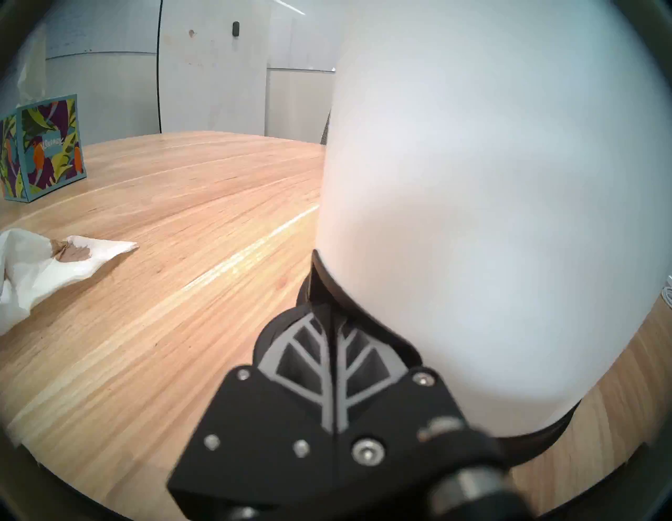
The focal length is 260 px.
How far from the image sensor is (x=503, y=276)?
0.205ft

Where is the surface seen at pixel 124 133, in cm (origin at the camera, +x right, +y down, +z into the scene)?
(-155.8, -89.8, 163.8)

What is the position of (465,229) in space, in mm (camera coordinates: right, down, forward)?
(35, -6, 66)

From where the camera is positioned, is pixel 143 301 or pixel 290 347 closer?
pixel 290 347

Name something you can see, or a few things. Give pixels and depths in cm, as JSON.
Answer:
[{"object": "black pedal", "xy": [537, 446], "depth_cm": 8.1}]

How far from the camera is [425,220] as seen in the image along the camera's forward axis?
72 millimetres

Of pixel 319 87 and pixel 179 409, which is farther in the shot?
pixel 319 87

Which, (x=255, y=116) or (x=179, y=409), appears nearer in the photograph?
(x=179, y=409)

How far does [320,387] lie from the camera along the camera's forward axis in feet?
0.23

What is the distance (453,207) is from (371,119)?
38 mm

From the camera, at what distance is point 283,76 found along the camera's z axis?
8.300 feet

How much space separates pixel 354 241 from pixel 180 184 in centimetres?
33.3

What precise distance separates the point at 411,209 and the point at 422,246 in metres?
0.01

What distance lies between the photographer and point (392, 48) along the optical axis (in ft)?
0.22

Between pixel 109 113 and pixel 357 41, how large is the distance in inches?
90.79

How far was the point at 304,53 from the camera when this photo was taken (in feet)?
7.72

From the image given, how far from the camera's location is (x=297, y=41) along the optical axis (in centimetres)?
232.6

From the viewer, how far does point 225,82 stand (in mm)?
2026
